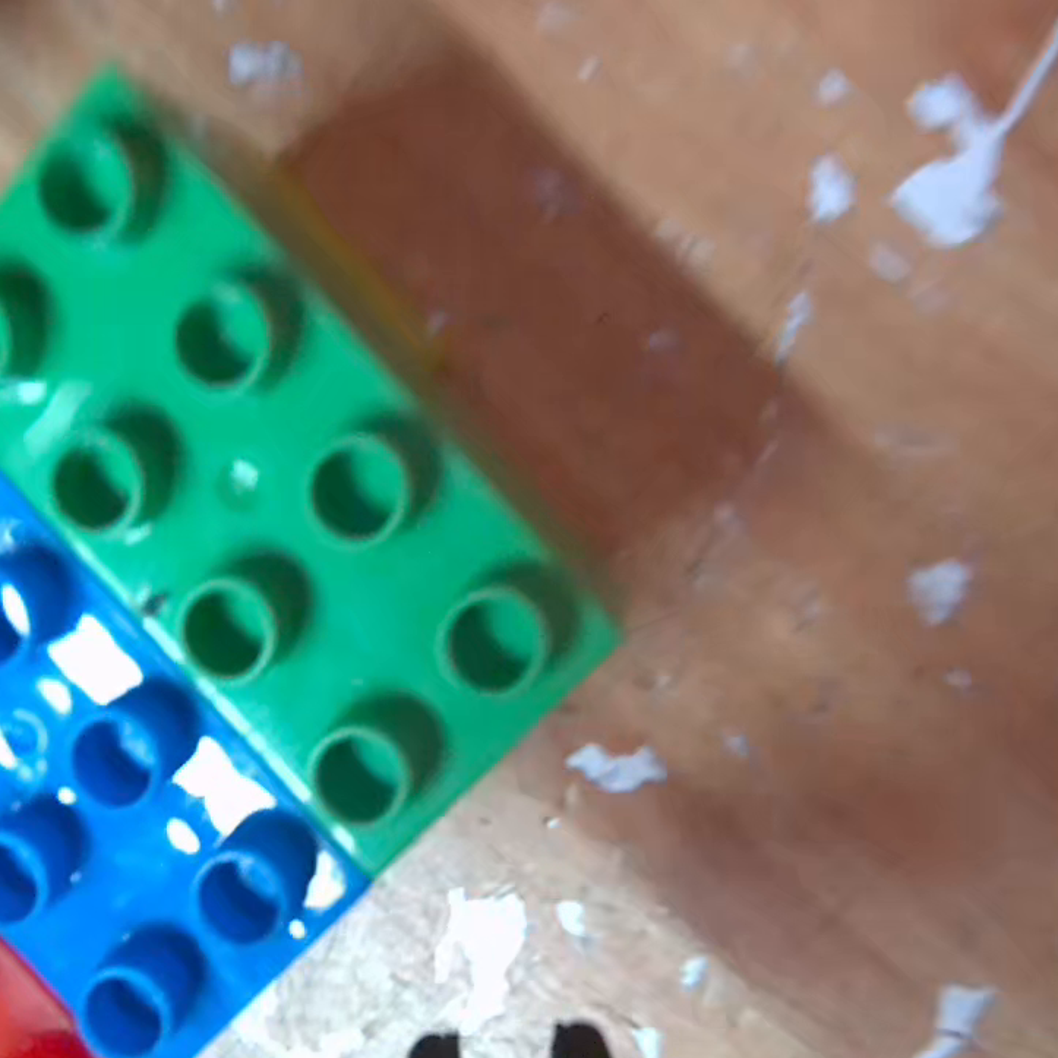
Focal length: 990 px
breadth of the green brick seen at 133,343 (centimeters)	3.2
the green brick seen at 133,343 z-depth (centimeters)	8.7
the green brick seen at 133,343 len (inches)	2.5
